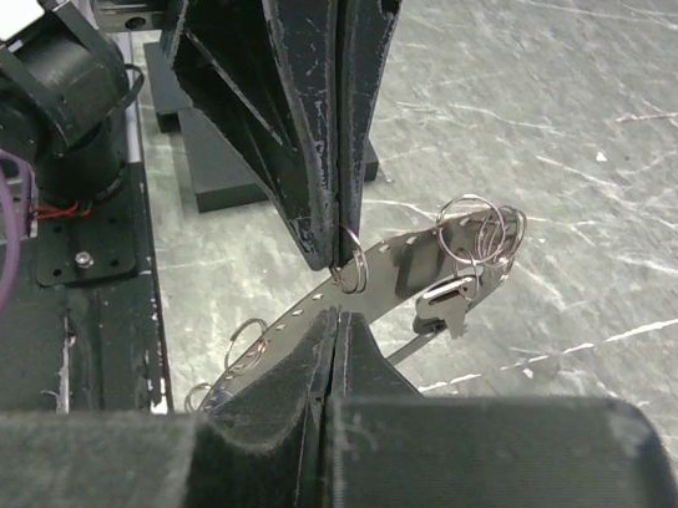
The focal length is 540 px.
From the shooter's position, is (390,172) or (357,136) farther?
(390,172)

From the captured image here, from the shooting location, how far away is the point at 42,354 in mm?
379

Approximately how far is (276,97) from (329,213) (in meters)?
0.04

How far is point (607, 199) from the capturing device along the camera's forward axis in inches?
19.80

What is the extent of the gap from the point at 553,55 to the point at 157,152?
45.5 centimetres

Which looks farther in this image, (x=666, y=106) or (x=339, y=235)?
(x=666, y=106)

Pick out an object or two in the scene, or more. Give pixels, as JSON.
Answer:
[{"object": "small ring", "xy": [349, 263]}]

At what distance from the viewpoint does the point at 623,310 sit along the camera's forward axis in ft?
1.44

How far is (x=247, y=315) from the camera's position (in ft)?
1.35

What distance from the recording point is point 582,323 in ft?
1.40

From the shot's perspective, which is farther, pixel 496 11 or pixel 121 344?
pixel 496 11

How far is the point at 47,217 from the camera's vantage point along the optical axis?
16.94 inches

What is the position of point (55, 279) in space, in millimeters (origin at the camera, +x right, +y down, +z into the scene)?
(-209, 19, 407)

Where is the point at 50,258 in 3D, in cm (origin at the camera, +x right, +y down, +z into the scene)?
(-21.7, 0.3, 41.6)

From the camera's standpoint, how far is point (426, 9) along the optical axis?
2.125 feet

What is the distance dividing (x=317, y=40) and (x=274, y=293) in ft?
1.00

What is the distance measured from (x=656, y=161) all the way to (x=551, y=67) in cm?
15.9

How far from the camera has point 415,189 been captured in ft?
1.61
